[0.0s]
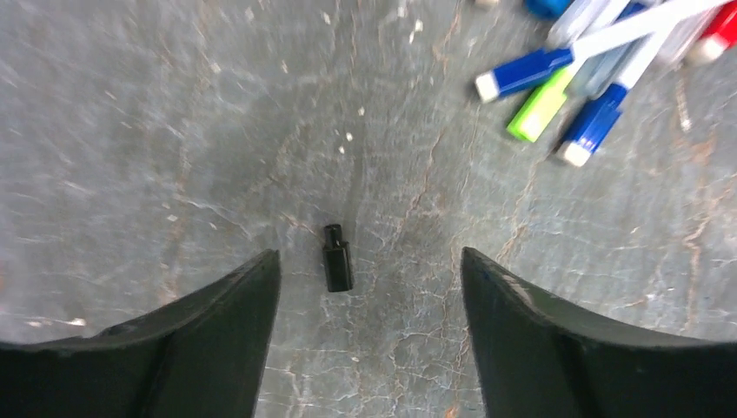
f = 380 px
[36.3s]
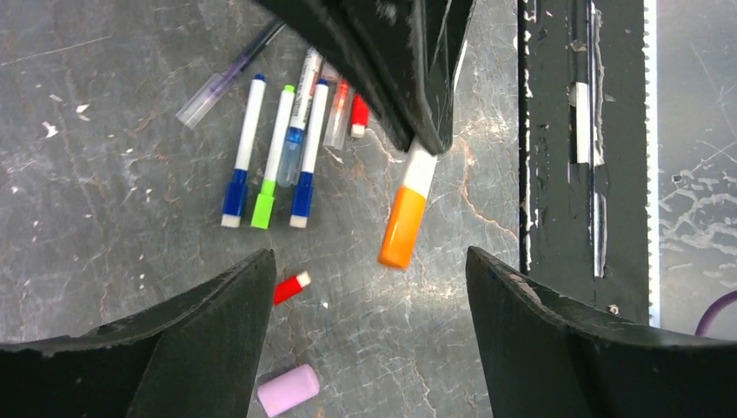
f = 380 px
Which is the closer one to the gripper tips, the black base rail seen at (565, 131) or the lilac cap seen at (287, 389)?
lilac cap

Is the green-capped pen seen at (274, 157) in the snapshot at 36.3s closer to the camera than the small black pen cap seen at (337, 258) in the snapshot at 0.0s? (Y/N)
N

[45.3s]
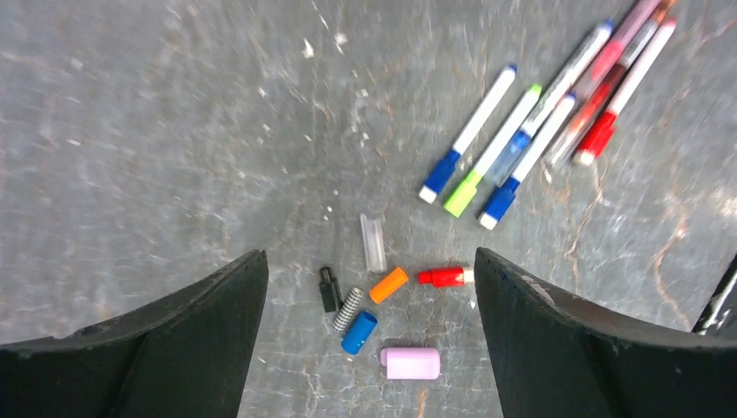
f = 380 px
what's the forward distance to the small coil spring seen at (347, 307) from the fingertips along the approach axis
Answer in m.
0.044

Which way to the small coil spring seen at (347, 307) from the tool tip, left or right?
left

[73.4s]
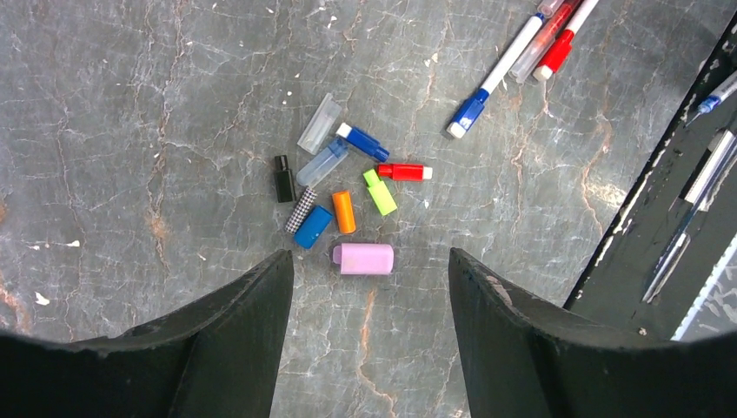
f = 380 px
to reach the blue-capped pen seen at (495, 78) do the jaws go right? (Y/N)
Y

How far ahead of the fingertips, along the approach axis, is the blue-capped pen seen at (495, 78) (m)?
0.173

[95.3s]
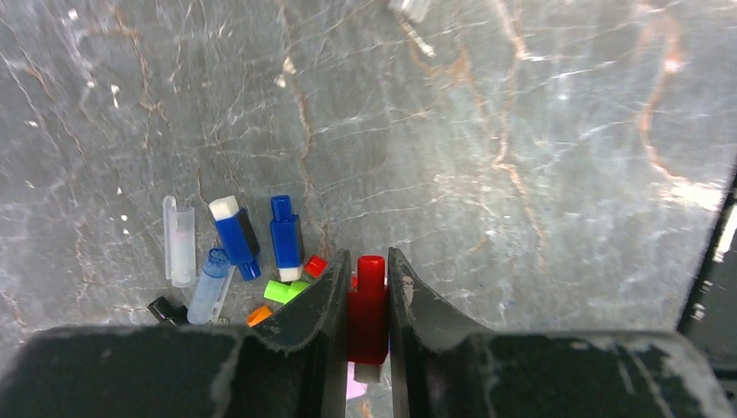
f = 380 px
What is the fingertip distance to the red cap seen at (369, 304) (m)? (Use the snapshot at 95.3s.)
0.038

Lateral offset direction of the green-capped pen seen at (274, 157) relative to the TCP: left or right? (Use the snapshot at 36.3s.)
left

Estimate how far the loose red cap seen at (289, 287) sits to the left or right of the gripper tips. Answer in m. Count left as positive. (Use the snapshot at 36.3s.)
0.058

